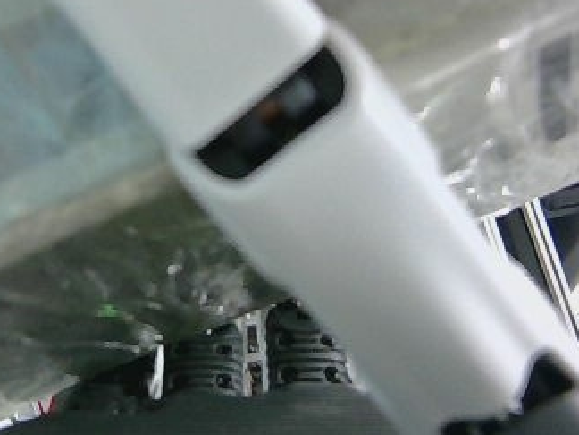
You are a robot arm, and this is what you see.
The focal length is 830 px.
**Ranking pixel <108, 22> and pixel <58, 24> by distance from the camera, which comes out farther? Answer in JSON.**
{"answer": "pixel <58, 24>"}

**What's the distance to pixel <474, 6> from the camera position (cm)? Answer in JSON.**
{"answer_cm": 9.3}

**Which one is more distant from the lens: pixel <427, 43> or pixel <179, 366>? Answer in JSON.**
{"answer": "pixel <179, 366>"}

